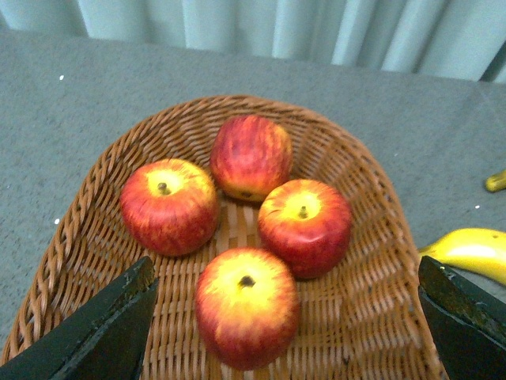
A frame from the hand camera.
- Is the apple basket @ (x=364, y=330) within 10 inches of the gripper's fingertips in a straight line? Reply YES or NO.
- YES.
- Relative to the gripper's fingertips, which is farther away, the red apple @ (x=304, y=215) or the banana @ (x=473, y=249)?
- The banana.
